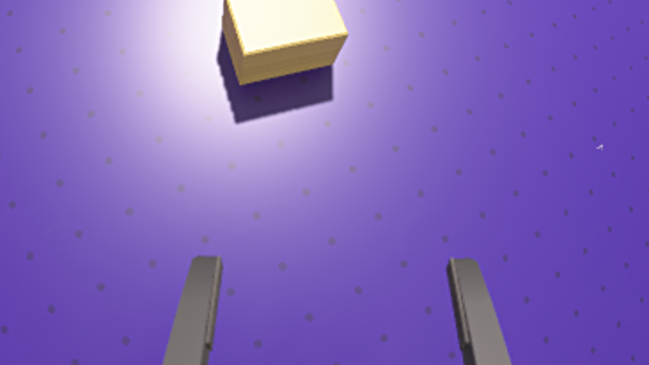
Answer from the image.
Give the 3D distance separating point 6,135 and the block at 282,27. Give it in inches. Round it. I'd say 5 in.
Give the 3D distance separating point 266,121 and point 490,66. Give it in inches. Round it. I'd say 5 in.
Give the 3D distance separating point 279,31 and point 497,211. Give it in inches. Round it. I'd say 5 in.
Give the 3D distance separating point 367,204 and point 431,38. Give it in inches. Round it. I'd say 4 in.
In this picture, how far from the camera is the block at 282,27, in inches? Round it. Somewhere near 7 in.
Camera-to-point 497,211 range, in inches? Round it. Around 9 in.
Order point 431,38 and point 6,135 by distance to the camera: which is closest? Point 6,135.
